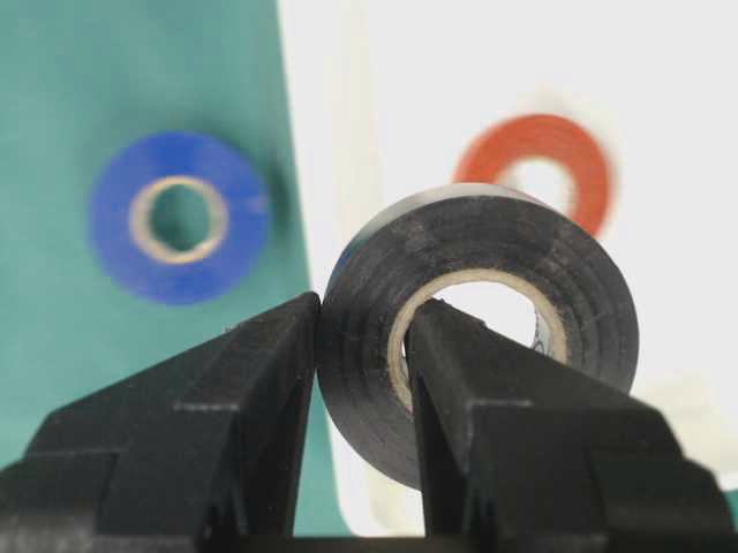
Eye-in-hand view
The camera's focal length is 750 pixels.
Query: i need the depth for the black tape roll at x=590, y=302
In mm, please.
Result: ~144 millimeters
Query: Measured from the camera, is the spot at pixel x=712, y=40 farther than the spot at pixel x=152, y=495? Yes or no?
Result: yes
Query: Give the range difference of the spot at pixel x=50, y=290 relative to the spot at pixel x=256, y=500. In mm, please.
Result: ~208 millimeters
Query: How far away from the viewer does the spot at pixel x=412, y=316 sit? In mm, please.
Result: ~139 millimeters
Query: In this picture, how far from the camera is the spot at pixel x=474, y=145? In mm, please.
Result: ~318 millimeters
